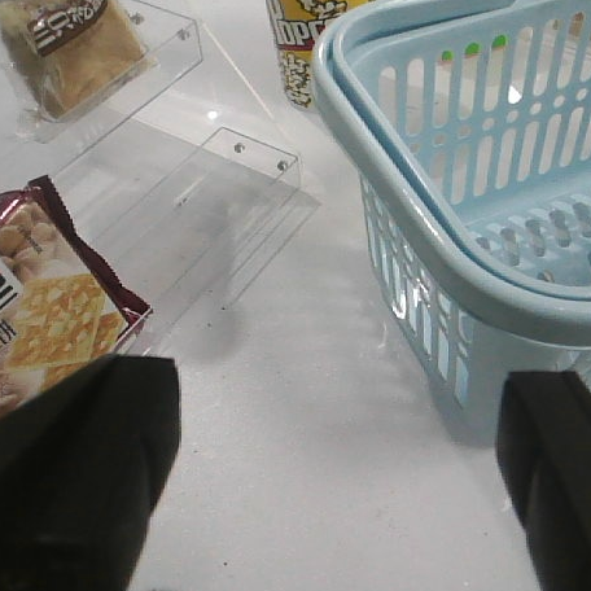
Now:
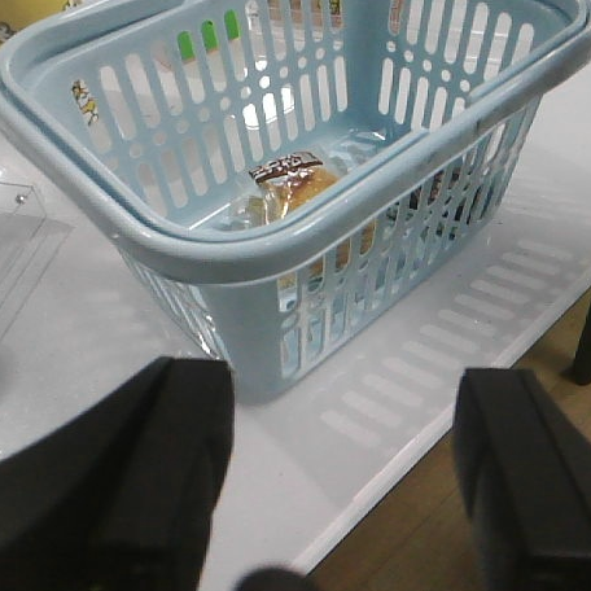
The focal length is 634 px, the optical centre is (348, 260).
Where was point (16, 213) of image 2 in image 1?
[274, 178]
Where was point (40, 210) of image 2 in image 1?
[297, 180]
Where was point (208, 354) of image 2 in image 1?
[434, 377]
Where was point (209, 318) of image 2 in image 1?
[464, 352]
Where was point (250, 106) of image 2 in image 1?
[535, 124]
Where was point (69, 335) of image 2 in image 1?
[299, 311]
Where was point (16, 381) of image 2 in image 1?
[244, 343]
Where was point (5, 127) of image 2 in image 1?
[326, 108]
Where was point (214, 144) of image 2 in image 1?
[483, 155]
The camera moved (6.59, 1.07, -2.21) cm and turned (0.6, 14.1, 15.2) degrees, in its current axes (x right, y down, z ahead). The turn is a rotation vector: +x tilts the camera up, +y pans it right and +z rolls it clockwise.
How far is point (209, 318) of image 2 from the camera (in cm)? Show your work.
Same point in image 1: (464, 352)
Lens distortion: small
Without the rotation = (464, 352) rotated by (-0.6, -14.1, -15.2) degrees = (329, 344)
Disparity in x = 329 - 209 = 120 px
Pixels from centre = 329 - 348 = -19 px
Depth = (focal length * move right - pixels from centre * move ahead) / disparity = (634 * 6.59 - (-19) * (-2.21)) / 120 = (4178.06 - 41.99) / 120 = 4136.07 / 120 = 34.5 cm
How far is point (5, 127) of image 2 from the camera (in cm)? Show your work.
Same point in image 1: (326, 108)
Lens distortion: small
Without the rotation = (326, 108) rotated by (-0.6, -14.1, -15.2) degrees = (126, 141)
Disparity in x = 126 - 5 = 121 px
Pixels from centre = 126 - 348 = -222 px
Depth = (focal length * move right - pixels from centre * move ahead) / disparity = (634 * 6.59 - (-222) * (-2.21)) / 121 = (4178.06 - 490.62) / 121 = 3687.44 / 121 = 30.5 cm
